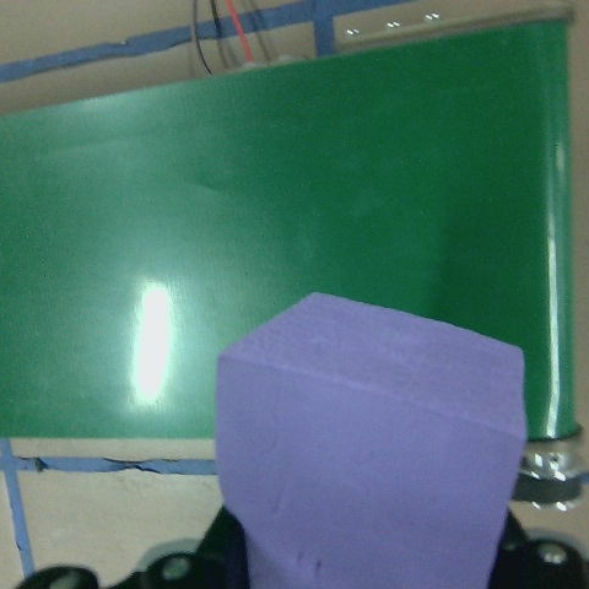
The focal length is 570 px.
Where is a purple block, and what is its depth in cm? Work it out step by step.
Location: (371, 422)
Endpoints: (217, 441), (524, 441)
Size in the image = 524 − 217 = 307 px
Physical size ≈ 6.3 cm
Distance = focal length × physical size ÷ size in the image = 570 × 6.3 ÷ 307 = 11.7 cm
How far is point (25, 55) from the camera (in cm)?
31.7
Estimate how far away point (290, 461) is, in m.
0.120
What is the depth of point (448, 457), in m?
0.110
